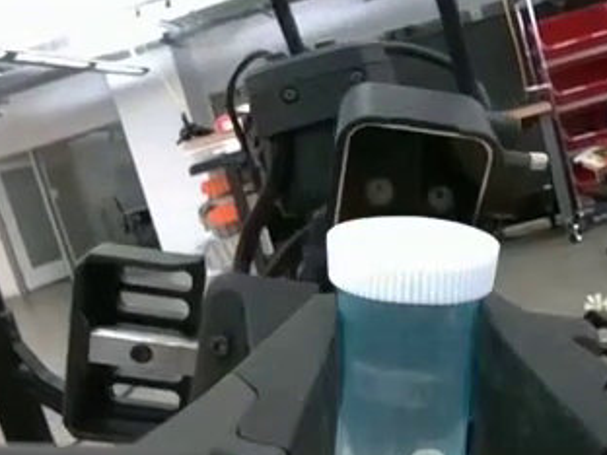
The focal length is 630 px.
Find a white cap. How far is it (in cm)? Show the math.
Position in the image: (415, 261)
Opposite edges: (327, 260), (497, 260)
Size in pixels = 497 - 327 = 170 px
Actual size: about 2.4 cm
Depth = focal length * actual size / size in pixels = 630 * 2.4 / 170 = 8.9 cm
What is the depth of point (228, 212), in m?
2.739
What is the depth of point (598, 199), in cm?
418.4
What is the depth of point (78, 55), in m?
4.989
